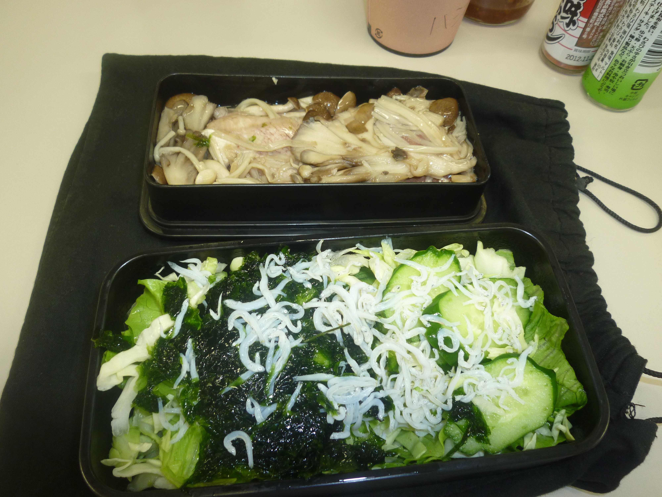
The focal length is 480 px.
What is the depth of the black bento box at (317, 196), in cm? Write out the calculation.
Edge pixels: (145, 157), (486, 157)
True size: about 18.2 cm
Size in pixels = 486 - 145 = 341 px
Depth = focal length * true size / size in pixels = 480 * 18.2 / 341 = 25.6 cm
